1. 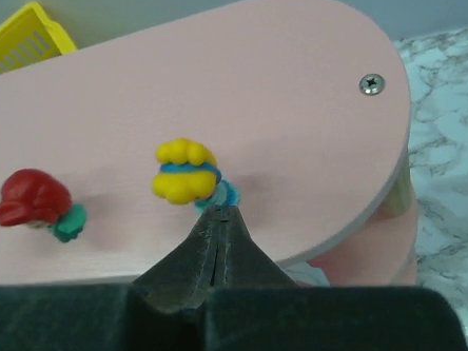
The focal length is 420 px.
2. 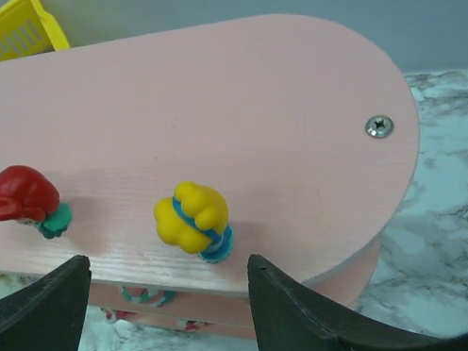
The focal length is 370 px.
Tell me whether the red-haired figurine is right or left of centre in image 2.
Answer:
Left.
